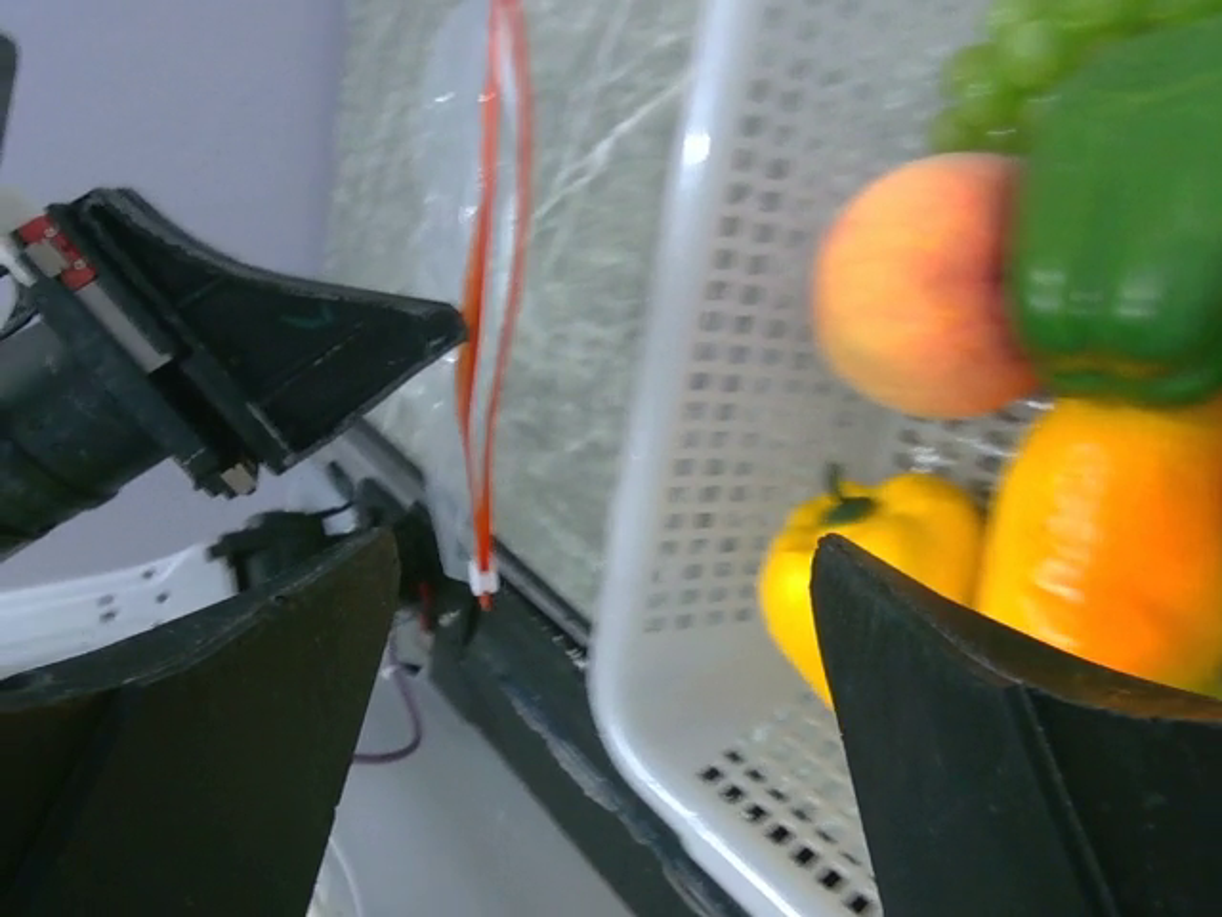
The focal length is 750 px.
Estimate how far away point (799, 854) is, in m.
0.243
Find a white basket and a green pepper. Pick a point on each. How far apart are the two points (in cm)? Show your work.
White basket: pixel (812, 100), depth: about 24.1 cm
Green pepper: pixel (1114, 281), depth: about 16.5 cm
Gap across the image: about 9.0 cm
Depth gap = 24.1 - 16.5 = 7.6 cm
Straight-line distance = sqrt(gap across the image^2 + depth gap^2) = sqrt(9.0^2 + 7.6^2) = 11.8 cm
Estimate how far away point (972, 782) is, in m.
0.078
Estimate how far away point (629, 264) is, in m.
0.411
